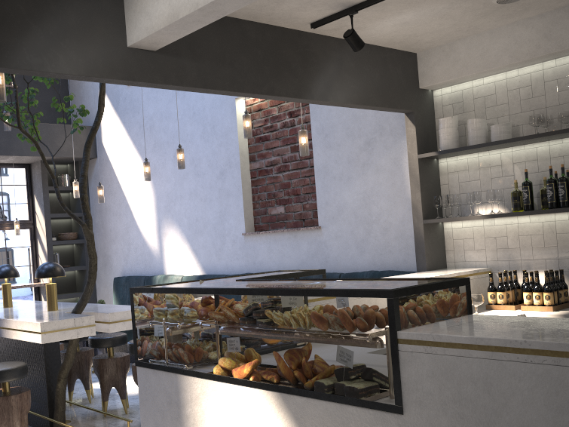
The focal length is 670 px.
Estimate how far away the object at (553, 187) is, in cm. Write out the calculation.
Endpoints: (551, 167), (552, 208)
Real span ~ 30.8 cm
Span in the image = sqrt((552 - 551)**2 + (208 - 167)**2) = 41 px
Depth = focal length * real span / span in the image = 670 * 30.8 / 41 = 503.3 cm
